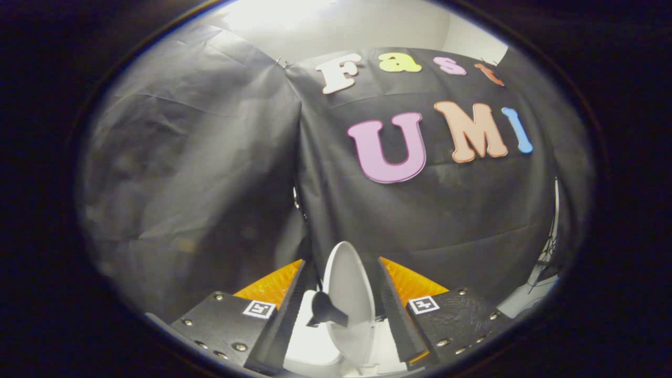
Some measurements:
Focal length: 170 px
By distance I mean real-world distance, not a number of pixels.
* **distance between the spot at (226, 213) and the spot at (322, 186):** 16 in
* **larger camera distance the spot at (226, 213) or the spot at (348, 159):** the spot at (348, 159)
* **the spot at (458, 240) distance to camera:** 23 in
